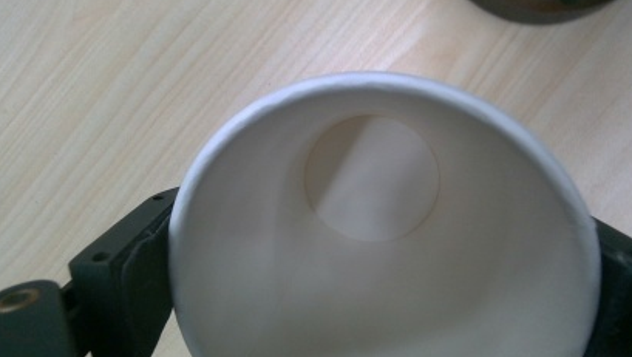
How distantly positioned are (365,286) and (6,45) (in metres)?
0.230

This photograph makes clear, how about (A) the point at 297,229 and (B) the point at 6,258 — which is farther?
(B) the point at 6,258

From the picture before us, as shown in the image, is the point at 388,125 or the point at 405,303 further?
the point at 388,125

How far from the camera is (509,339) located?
0.258 ft

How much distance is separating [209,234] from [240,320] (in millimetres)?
24

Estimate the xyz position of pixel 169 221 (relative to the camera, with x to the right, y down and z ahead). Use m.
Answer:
(-0.033, 0.010, 0.074)

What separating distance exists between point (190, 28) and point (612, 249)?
19.2 centimetres

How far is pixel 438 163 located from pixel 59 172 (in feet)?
0.652

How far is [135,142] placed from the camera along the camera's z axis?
0.178 meters

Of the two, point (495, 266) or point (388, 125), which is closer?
point (495, 266)

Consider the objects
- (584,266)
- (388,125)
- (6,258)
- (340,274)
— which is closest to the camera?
(584,266)

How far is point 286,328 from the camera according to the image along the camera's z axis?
94 millimetres

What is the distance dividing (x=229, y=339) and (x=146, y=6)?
0.589 feet

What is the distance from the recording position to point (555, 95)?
166 mm

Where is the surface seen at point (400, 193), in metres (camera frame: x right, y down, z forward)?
(0.041, 0.007, 0.163)

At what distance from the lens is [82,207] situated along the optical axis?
0.590 feet

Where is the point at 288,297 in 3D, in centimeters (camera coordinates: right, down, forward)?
(-0.9, 3.7, 10.3)

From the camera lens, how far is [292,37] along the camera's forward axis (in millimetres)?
174

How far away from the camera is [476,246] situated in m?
0.100

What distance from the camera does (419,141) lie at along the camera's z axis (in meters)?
0.159

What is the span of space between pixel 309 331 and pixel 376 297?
0.032 meters

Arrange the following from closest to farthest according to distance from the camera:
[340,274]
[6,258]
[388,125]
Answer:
1. [340,274]
2. [388,125]
3. [6,258]

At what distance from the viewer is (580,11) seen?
166mm
